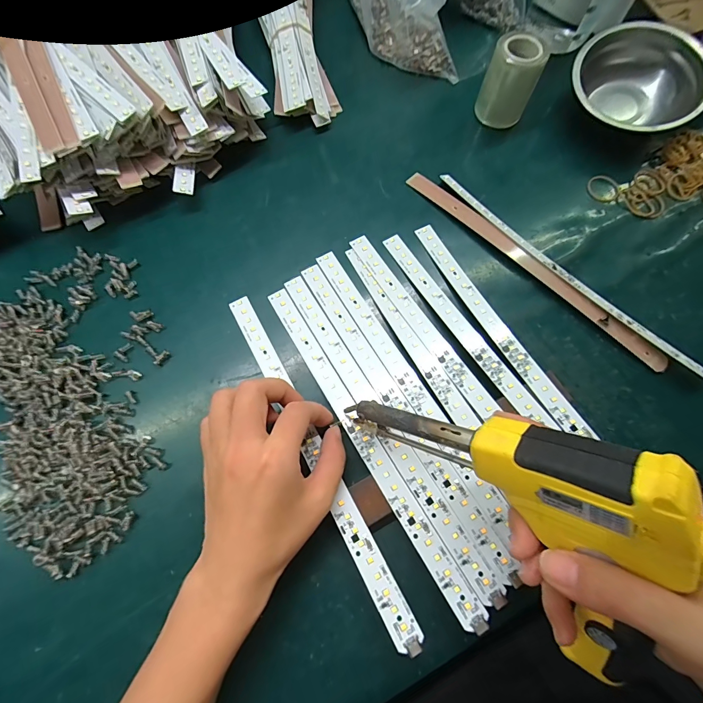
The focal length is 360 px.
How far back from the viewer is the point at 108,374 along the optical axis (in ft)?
0.981

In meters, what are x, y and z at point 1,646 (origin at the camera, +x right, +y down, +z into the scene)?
(-0.232, 0.195, 0.237)

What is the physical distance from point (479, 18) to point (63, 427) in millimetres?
641

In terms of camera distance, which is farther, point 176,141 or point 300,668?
point 176,141

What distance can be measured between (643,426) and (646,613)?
19.8 centimetres

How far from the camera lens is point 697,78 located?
37.1 cm

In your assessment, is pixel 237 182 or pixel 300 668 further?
pixel 237 182

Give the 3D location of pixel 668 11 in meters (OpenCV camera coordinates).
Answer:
(0.341, -0.365, 0.385)

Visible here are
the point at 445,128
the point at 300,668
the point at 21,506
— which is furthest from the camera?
the point at 445,128

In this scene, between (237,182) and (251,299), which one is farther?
(237,182)

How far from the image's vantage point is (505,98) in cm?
37.3

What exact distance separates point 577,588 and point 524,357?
17.6 centimetres

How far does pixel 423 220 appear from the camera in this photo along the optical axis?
354mm

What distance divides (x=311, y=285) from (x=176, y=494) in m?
0.203

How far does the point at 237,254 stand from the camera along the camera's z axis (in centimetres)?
33.8

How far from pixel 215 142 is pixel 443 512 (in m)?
0.378

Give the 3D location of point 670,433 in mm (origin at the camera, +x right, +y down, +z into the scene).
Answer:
(253, 65, 284)

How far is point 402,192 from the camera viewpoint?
0.363 m

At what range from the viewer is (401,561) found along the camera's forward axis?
0.848 ft

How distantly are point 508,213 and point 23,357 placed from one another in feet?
1.504

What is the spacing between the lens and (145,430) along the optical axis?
28.4 cm

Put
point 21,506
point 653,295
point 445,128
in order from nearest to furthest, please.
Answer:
point 21,506 < point 653,295 < point 445,128

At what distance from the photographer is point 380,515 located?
249 mm
